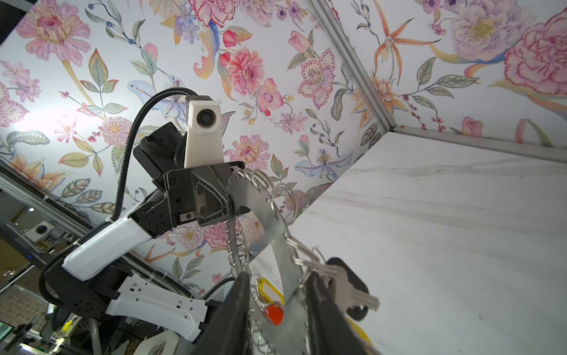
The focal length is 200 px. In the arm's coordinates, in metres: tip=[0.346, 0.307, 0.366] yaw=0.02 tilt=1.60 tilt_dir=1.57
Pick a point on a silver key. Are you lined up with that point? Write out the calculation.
Silver key: at (339, 291)
Going straight down, the gripper lands: below the picture
Error right in the picture ≈ 0.021 m
Error up in the picture ≈ 0.001 m
Picture right, in the arm's axes = (cos(yaw), sin(yaw)) = (cos(0.02), sin(0.02)) = (1.000, 0.020)
Picture up, in the arm's axes = (-sin(yaw), cos(yaw)) = (-0.020, 1.000)
Move = error right × picture right + error up × picture up = 0.021 × (1.000, 0.020) + 0.001 × (-0.020, 1.000) = (0.021, 0.001) m
Goal = tip + move = (0.346, 0.307) + (0.021, 0.001) = (0.367, 0.308) m
Distance to move = √(0.021² + 0.001²) = 0.021 m
Lined up (within 0.02 m)? 0.021 ≥ 0.02, so no
